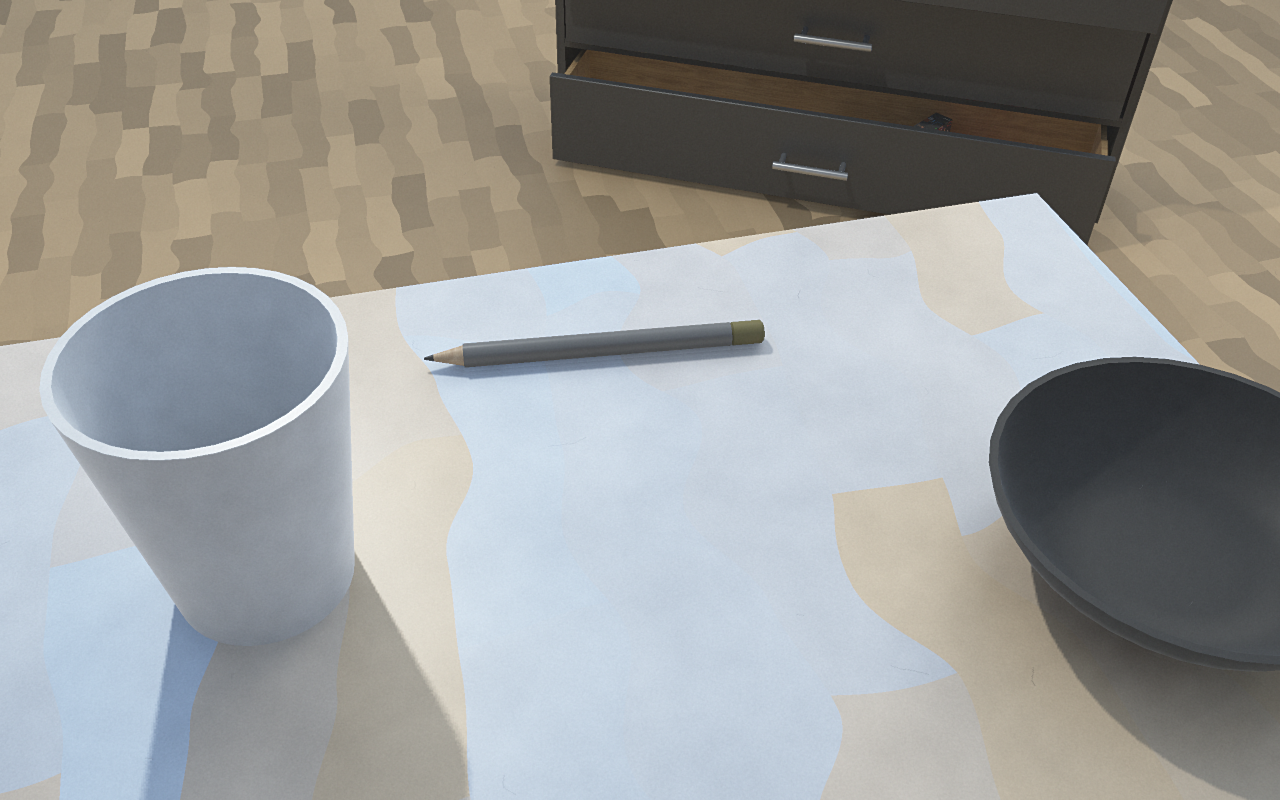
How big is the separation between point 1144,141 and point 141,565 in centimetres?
180.1

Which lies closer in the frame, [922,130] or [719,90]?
[922,130]

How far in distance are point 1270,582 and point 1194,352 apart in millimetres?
1176

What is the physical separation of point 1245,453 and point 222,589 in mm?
358

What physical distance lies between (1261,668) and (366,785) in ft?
0.867

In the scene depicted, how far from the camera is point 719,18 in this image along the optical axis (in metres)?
1.615

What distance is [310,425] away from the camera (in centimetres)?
32.2

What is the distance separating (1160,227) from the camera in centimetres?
166.9

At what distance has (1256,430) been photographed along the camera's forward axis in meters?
0.427

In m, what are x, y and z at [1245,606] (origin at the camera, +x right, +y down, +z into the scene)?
(0.202, 0.069, 0.390)

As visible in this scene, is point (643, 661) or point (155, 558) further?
point (643, 661)

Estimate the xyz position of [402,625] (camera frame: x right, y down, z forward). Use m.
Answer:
(-0.078, 0.074, 0.384)

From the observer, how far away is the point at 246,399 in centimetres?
38.8

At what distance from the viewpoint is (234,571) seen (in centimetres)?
34.4

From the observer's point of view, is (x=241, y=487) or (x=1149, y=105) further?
(x=1149, y=105)

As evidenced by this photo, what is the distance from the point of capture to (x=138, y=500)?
1.042 ft

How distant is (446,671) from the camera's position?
371 millimetres
